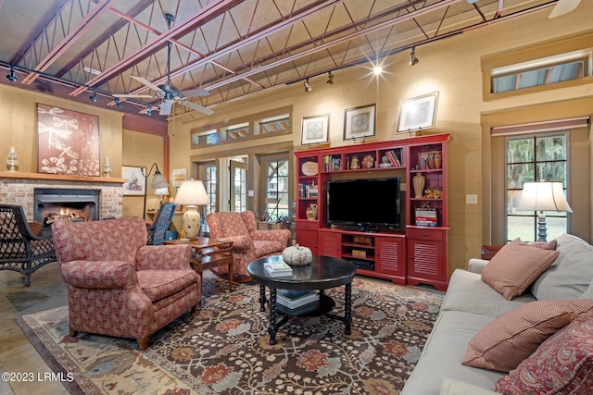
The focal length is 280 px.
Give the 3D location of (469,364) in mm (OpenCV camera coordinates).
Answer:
(704, 680, 1150)

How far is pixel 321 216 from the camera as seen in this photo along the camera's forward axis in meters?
4.57

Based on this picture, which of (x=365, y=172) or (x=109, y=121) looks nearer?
(x=365, y=172)

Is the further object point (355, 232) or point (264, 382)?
point (355, 232)

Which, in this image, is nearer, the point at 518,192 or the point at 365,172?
the point at 518,192

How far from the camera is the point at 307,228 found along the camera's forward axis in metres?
4.66

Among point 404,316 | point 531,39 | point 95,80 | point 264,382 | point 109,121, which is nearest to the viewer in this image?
point 264,382

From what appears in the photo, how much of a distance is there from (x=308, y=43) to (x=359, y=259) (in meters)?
3.20

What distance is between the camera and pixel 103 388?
5.54ft

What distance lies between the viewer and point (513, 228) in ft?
11.7

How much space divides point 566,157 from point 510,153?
0.52 meters

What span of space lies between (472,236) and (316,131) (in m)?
2.81

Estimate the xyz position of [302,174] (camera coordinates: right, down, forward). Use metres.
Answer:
(0.10, -0.40, 4.89)

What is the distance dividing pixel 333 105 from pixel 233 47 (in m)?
1.91

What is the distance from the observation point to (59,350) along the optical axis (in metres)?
2.09

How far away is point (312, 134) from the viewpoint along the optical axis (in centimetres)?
491

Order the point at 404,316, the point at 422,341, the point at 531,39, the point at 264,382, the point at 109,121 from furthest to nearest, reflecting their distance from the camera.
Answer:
the point at 109,121, the point at 531,39, the point at 404,316, the point at 422,341, the point at 264,382

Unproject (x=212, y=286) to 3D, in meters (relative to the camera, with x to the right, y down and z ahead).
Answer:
(-1.07, 1.13, 3.60)

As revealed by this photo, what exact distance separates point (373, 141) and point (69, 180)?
5741 mm

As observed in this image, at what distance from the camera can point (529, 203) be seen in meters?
2.85

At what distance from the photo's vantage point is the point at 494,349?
110cm

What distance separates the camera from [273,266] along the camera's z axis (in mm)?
2367

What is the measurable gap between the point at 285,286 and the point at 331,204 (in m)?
2.50
